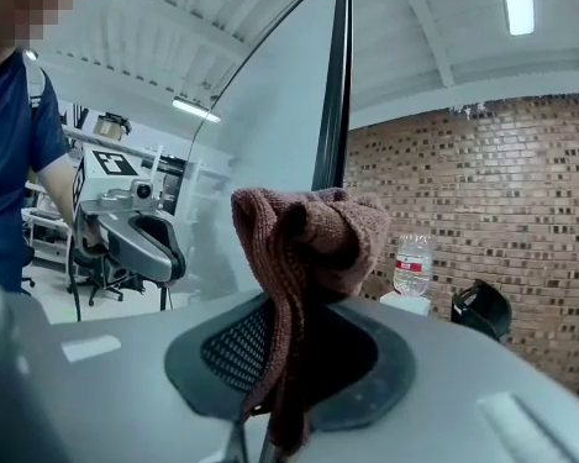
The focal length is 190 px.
**Distance between the point at (436, 315) and the point at (420, 245) please
Answer in m.**
0.62 m.

**Can you measure the point at (419, 124) to the point at (388, 154)? Answer in m.**
0.42 m.

**Tell me how far into the scene the point at (420, 245) sits, measured from the camera. Answer in m.**
1.09 m.

**Distance of the point at (430, 84) from the lens? Answer in m.**
1.20 m.

**How much farther into the scene does the point at (388, 154) lie than the point at (436, 315)? Answer in m.**
0.38 m.

**depth from camera for the point at (425, 109)
Answer in m.**
1.25 m.

